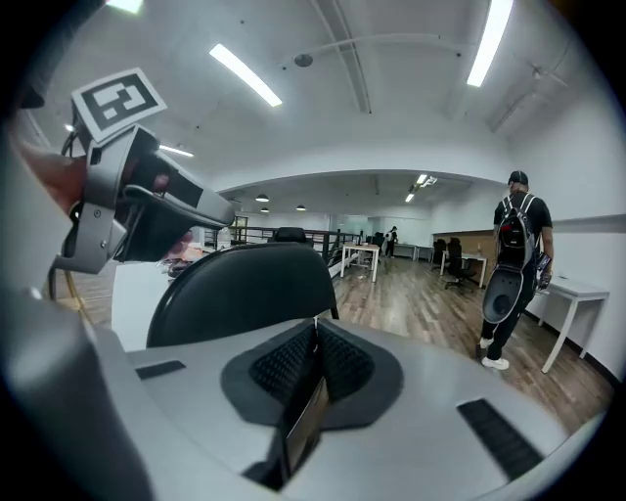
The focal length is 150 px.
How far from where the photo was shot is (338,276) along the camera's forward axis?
11.475 feet

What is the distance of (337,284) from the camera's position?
2936 millimetres

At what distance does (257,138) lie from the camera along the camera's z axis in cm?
343.8

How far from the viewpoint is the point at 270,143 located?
3344 millimetres

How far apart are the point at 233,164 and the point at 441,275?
746.3cm

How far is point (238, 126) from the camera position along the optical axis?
316.8cm

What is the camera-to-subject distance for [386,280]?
331.9 cm

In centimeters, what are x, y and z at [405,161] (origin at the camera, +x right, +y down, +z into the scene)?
(165.8, -155.9, 221.7)

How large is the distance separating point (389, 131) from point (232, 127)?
4.02 m

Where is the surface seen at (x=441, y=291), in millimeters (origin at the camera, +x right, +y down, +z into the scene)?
(2708, 921, 2505)

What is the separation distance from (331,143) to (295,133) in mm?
984

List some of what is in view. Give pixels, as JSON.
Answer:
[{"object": "backrest", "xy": [245, 290]}]

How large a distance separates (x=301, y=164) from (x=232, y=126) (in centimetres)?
247.7

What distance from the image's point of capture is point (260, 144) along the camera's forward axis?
346.1 centimetres

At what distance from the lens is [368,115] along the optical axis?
2.33 metres

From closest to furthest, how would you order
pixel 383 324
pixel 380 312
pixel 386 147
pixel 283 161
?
pixel 383 324
pixel 380 312
pixel 386 147
pixel 283 161

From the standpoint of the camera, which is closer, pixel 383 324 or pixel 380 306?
pixel 383 324

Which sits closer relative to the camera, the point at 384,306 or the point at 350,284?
the point at 384,306
